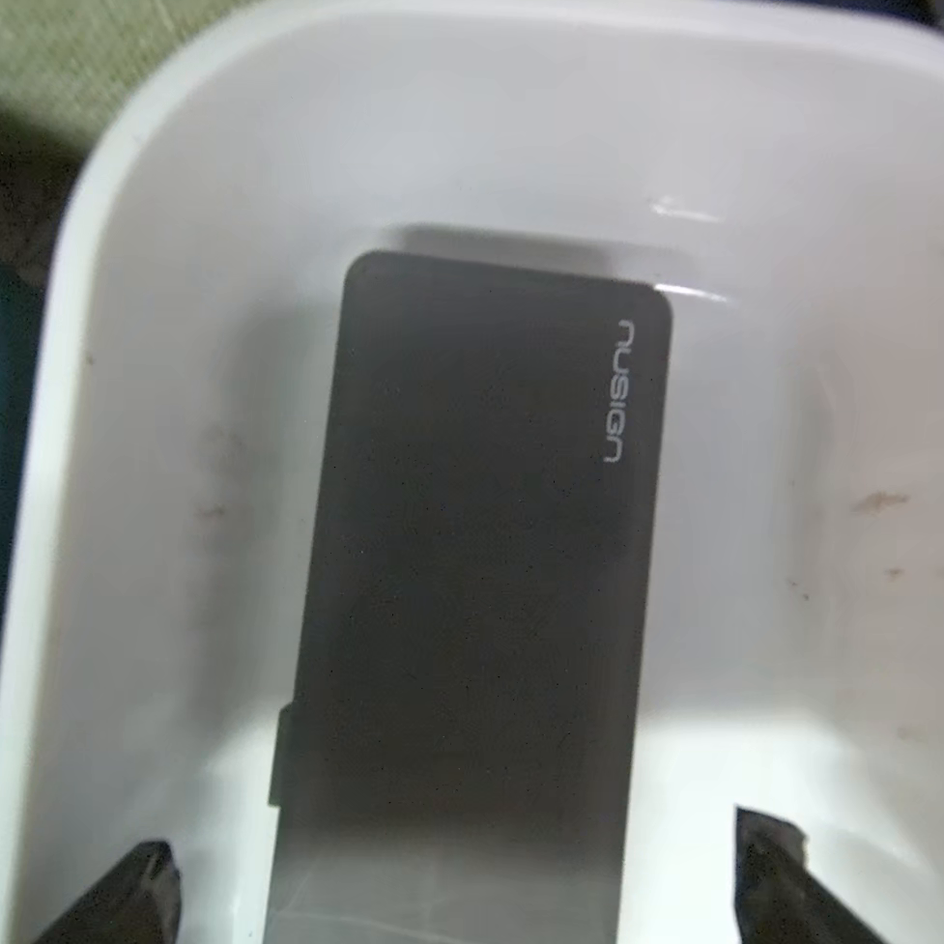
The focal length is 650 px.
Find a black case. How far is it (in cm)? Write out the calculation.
Location: (480, 571)
Opposite edges: (295, 676), (636, 707)
Size in pixels = sqrt((636 - 295)^2 + (707 - 676)^2) = 342 px
True size: about 6.8 cm
Depth = focal length * true size / size in pixels = 650 * 6.8 / 342 = 12.9 cm
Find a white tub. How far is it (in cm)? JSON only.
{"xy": [942, 429], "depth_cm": 12.7}
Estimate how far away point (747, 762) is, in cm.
15.2
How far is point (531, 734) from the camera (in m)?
0.128
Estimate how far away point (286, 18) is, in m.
0.096
